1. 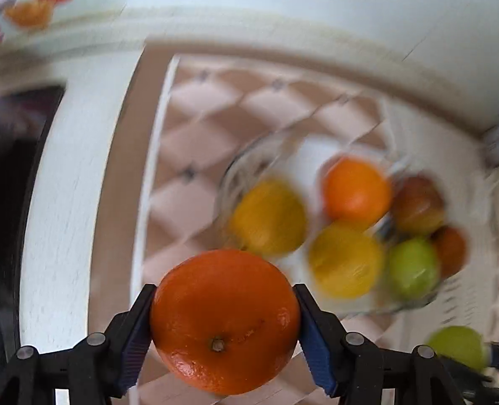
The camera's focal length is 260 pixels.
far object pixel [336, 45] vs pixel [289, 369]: pixel [336, 45]
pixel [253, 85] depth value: 27 centimeters
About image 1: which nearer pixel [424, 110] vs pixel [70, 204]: pixel [70, 204]
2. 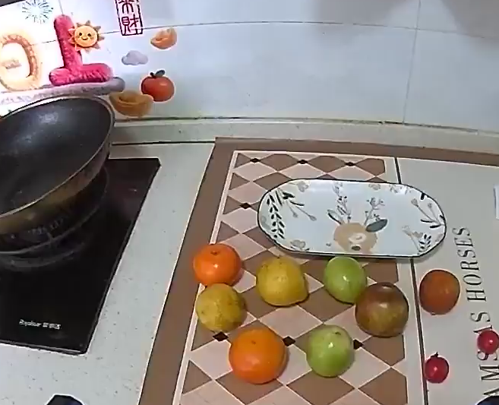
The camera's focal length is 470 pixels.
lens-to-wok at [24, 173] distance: 72 centimeters
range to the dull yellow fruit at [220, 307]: 53 centimeters
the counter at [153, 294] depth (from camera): 60 centimeters
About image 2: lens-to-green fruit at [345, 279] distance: 56 centimeters
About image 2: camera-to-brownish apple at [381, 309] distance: 52 centimeters
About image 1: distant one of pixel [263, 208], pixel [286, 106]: pixel [286, 106]
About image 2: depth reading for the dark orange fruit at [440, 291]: 54 centimeters
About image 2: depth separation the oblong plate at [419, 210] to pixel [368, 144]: 15 centimeters
